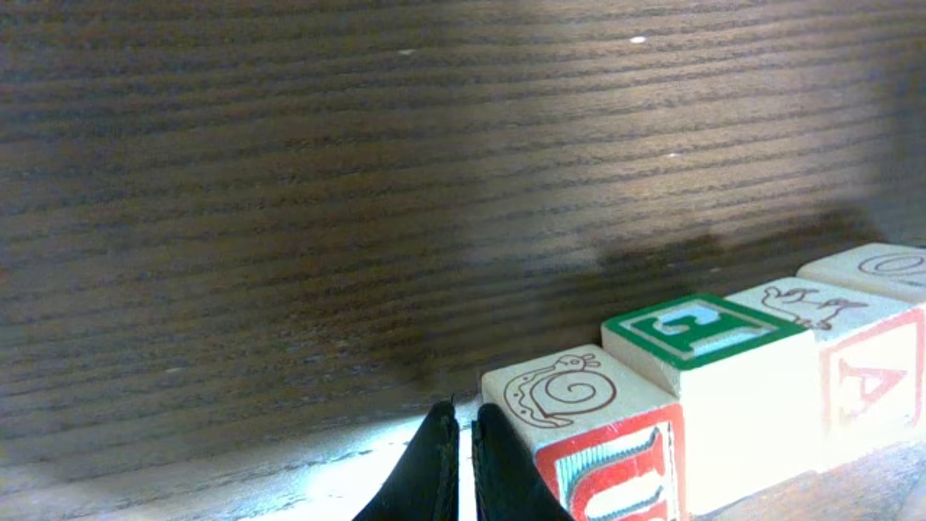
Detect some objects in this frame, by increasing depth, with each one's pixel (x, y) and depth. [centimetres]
1. white alphabet block: [605, 440]; 8.2 cm
2. white alphabet block: [745, 382]; 8.8 cm
3. white alphabet block: [870, 348]; 9.8 cm
4. white alphabet block: [897, 272]; 11.3 cm

